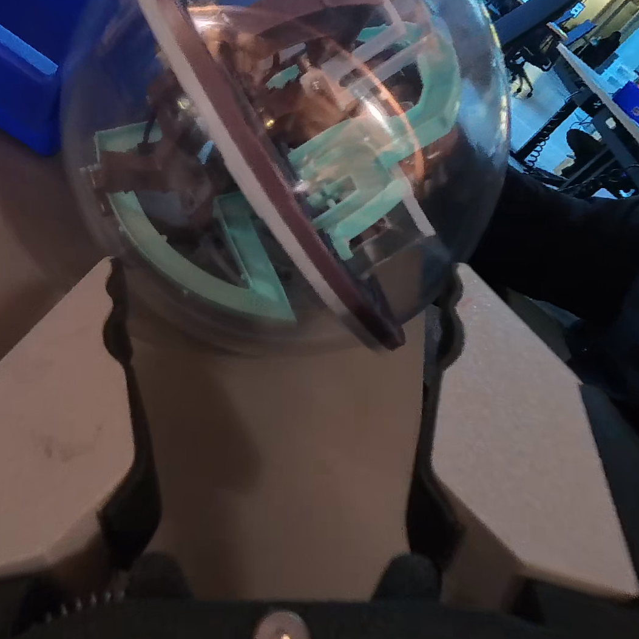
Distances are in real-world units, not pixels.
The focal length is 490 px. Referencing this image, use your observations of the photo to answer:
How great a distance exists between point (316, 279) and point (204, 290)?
0.120 ft

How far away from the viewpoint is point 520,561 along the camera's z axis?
0.210 feet

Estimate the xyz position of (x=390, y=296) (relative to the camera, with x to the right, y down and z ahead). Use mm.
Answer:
(17, -6, 123)

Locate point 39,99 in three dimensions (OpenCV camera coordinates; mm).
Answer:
(-113, -88, 184)

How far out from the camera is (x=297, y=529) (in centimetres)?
18.5

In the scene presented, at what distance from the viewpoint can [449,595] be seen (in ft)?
0.248

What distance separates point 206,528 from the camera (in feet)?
0.546

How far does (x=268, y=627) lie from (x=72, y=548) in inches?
1.09

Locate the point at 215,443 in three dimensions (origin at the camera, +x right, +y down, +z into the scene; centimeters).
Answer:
(-4.1, 4.7, 18.6)

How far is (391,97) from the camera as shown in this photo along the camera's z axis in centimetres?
11.9

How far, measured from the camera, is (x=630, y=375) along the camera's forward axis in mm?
354

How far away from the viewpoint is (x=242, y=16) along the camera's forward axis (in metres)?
0.112

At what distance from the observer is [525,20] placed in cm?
193.3

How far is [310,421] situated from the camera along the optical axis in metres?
0.220
